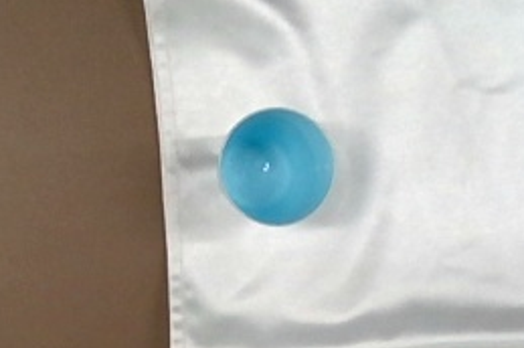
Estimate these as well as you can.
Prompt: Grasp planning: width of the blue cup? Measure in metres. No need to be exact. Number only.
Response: 0.07

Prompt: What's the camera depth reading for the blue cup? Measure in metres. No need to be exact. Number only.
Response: 0.50

